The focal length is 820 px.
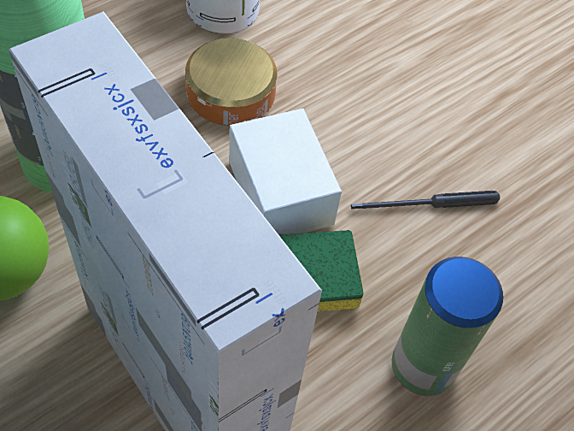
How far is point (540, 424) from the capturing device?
2.071 ft

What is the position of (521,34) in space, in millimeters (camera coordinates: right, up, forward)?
(249, 192, 861)

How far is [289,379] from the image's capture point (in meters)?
0.425

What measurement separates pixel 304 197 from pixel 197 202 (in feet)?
0.982

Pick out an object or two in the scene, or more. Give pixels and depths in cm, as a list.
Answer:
- can (231, 81): 75.0 cm
- box (284, 172): 67.7 cm
- screwdriver (442, 200): 72.4 cm

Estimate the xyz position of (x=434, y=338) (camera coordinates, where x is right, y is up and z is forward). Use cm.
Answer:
(10.0, -8.3, 55.4)

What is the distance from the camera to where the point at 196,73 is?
752mm

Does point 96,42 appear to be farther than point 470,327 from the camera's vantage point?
No

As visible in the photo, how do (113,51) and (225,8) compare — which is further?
(225,8)

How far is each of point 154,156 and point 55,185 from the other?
137mm

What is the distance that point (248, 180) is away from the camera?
2.248 ft

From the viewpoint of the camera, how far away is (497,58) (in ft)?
2.754

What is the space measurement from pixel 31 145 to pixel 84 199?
254mm

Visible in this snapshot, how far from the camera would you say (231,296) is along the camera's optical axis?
347 mm

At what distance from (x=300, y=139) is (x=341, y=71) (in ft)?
0.487

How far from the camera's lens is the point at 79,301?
66.1cm

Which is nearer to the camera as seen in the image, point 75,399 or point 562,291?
point 75,399

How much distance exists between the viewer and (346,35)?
841 mm
